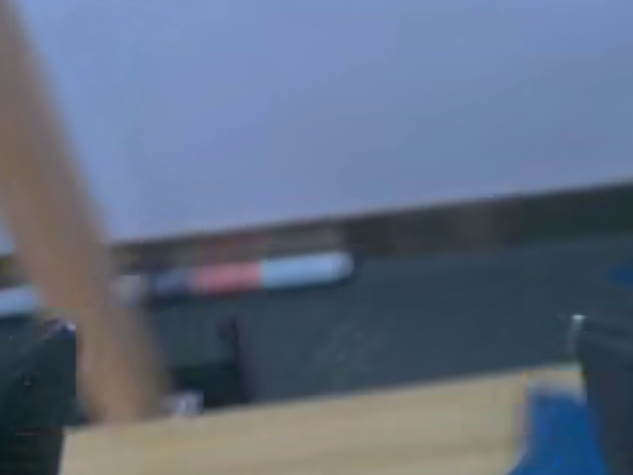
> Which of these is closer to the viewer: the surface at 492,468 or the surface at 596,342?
The surface at 596,342
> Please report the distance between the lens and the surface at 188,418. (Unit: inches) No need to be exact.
13 in
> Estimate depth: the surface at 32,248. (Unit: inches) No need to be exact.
11 in
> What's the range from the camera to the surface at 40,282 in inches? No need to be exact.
12 in
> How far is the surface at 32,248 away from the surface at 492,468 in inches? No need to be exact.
7 in
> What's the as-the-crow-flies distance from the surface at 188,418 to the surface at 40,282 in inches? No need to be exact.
3 in
